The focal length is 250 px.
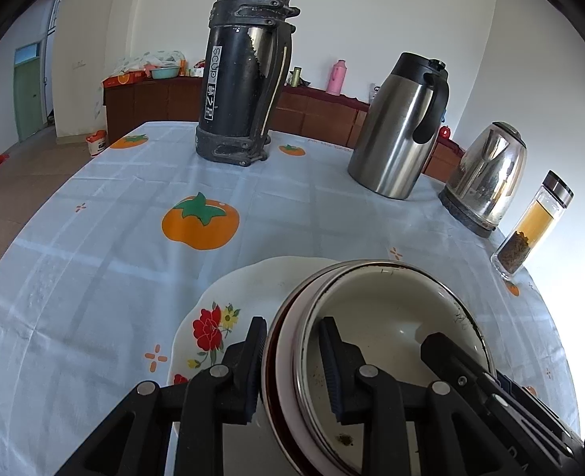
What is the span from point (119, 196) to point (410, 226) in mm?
418

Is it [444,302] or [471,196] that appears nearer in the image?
[444,302]

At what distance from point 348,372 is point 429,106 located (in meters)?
0.339

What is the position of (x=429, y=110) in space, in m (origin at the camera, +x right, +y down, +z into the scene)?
(0.185, -0.179, 0.263)

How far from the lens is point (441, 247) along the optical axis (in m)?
0.327

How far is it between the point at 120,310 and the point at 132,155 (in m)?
0.323

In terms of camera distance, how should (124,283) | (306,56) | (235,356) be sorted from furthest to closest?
(306,56), (124,283), (235,356)

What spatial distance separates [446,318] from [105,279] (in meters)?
0.265

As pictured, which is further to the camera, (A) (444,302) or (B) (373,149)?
(B) (373,149)

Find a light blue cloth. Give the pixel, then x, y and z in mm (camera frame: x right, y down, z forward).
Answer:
(109, 245), at (-189, 3, 202)

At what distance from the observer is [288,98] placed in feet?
5.743

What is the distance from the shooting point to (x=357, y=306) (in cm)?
12.2

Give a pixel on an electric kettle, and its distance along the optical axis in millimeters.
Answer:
(487,178), 374 millimeters

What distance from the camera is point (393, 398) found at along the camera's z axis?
0.187 ft

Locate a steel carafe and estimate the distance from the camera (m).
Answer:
(400, 126), 0.332 m

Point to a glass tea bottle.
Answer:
[535,226]

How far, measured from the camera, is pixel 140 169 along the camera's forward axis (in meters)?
0.320

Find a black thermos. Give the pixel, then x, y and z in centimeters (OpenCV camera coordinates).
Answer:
(244, 74), at (-6.6, -23.3, 28.6)

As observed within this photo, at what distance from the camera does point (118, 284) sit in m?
0.174

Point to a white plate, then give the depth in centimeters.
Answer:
(240,297), 15.3 centimeters

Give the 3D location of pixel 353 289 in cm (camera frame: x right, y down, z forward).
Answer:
(3.0, 2.5, 11.5)

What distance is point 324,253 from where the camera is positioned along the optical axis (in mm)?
257

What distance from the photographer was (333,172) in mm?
424
